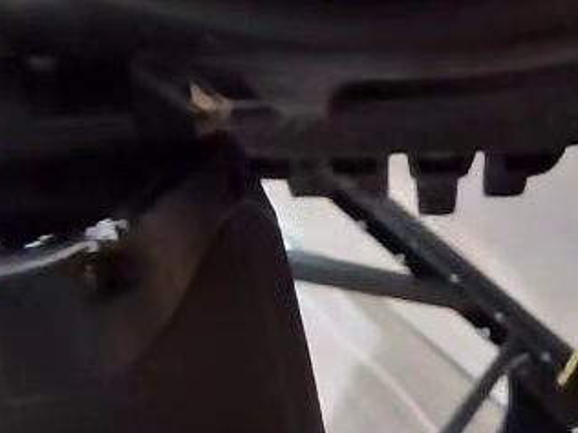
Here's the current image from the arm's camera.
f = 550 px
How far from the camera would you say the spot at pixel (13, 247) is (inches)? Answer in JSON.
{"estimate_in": 2.3}
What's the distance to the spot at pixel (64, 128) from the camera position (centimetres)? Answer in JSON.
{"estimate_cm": 6.4}
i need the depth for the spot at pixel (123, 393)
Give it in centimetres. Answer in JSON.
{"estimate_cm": 5.6}
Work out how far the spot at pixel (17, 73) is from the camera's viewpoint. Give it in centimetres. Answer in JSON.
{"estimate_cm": 6.6}
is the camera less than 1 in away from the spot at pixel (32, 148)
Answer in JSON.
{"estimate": false}
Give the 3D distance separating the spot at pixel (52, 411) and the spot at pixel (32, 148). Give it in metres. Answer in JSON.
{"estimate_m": 0.028}
